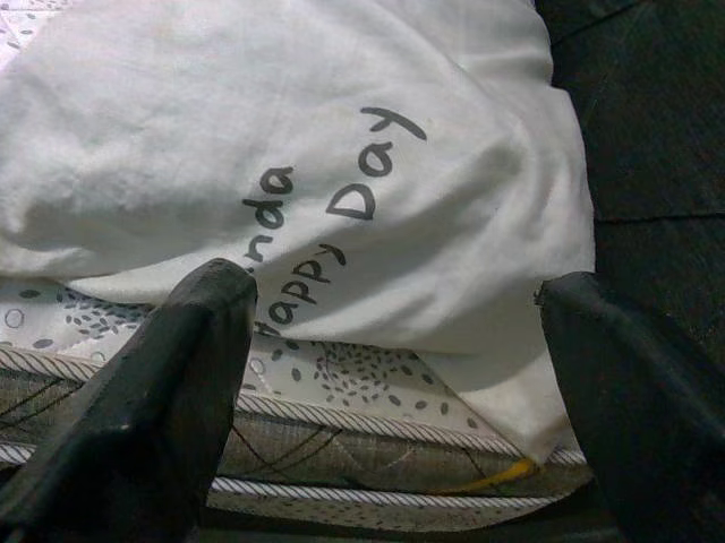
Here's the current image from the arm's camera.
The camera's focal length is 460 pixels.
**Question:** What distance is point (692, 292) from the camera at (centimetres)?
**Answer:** 31.8 centimetres

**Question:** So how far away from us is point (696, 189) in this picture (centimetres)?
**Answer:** 32.9 centimetres

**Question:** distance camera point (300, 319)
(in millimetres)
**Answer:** 267 millimetres

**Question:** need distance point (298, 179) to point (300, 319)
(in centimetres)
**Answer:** 8.8 centimetres

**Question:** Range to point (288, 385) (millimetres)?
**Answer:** 279 millimetres

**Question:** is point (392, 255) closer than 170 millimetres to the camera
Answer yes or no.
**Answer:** no

